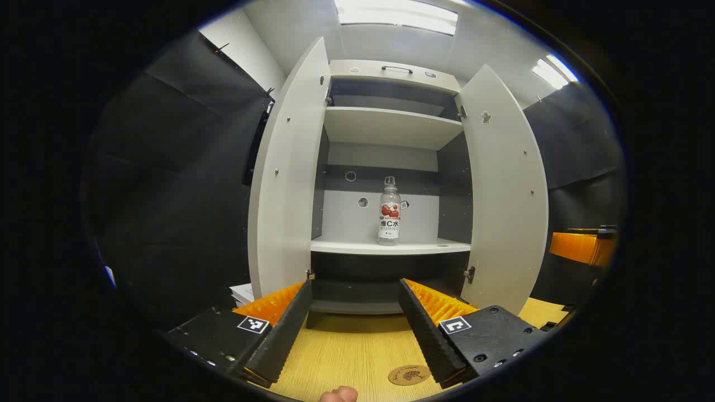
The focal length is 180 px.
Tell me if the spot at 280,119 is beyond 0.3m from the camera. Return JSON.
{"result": false}

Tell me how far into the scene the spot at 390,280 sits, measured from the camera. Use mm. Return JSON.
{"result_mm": 655}

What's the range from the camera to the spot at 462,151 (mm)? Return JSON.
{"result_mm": 538}

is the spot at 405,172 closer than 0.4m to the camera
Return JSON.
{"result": false}

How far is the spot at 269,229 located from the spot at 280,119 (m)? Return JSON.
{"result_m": 0.167}

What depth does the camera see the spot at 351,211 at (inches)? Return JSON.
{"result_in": 28.2}

